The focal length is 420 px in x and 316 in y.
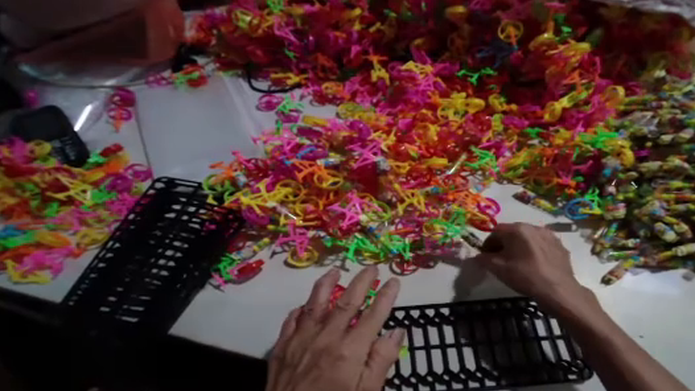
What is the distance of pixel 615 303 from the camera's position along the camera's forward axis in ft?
1.184

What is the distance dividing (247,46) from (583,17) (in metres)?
0.455

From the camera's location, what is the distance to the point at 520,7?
529mm

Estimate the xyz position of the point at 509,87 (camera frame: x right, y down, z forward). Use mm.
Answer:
(217, -184, 560)

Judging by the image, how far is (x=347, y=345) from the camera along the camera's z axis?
10.30 inches

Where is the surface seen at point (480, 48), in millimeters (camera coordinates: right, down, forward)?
(169, -236, 542)

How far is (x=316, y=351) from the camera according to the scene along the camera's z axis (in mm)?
262

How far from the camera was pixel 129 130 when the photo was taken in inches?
25.37

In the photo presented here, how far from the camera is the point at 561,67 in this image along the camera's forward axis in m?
0.495

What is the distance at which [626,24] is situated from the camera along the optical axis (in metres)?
0.507

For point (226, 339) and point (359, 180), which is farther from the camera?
point (359, 180)

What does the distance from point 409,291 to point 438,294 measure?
29mm

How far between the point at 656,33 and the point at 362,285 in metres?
0.559

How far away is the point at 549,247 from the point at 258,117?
46.5 centimetres

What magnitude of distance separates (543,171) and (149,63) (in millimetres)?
597

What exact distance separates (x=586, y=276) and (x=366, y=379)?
0.273m

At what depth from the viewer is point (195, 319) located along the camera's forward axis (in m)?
0.417

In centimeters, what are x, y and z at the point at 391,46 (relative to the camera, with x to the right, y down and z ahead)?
(6.9, -26.9, 63.4)

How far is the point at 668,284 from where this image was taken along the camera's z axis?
36.2cm
